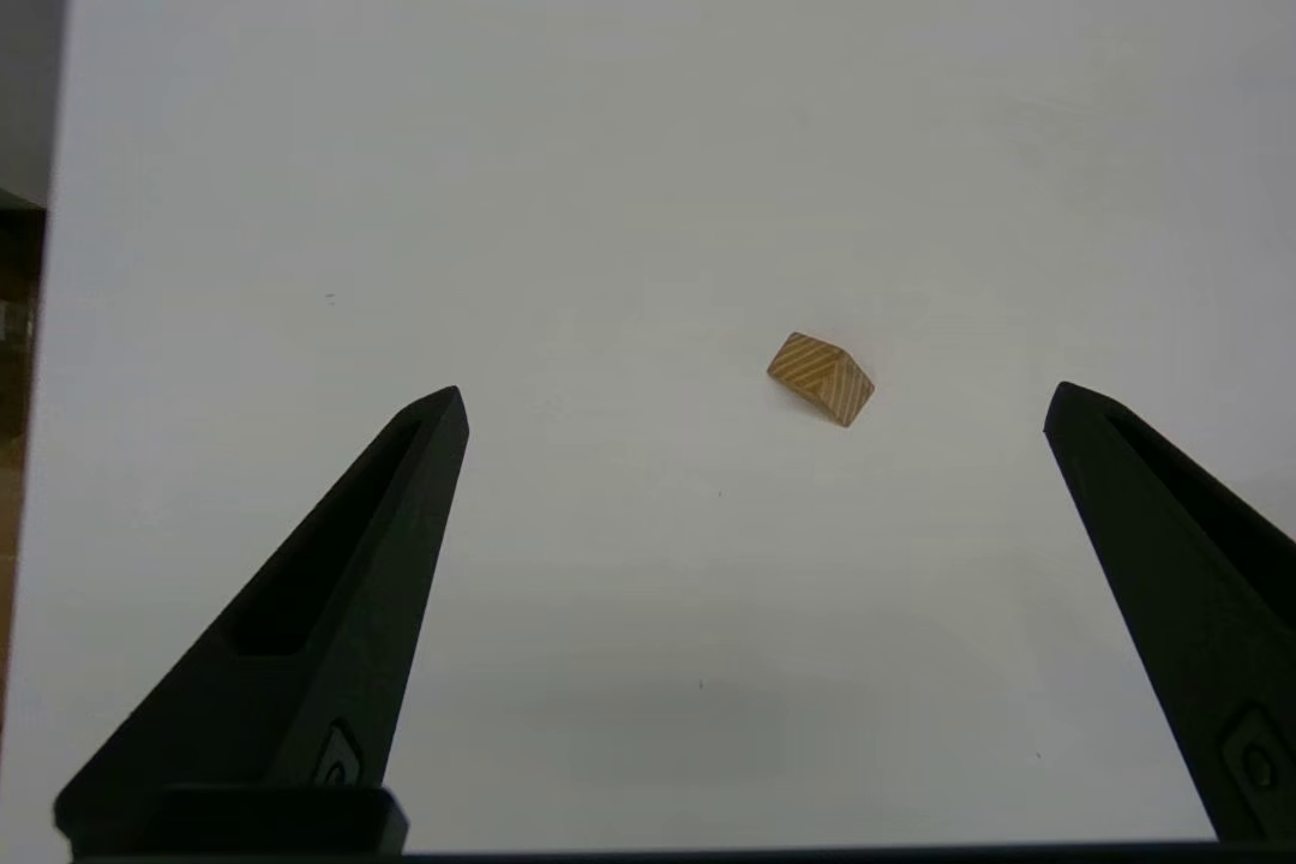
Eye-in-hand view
Q: I need the length of the small striped light-wood wedge. Answer in centimetres. Leave out the unit.
A: 4.8
Q: how wide would u say the small striped light-wood wedge is
Answer in centimetres. Leave out the unit.
A: 2.9
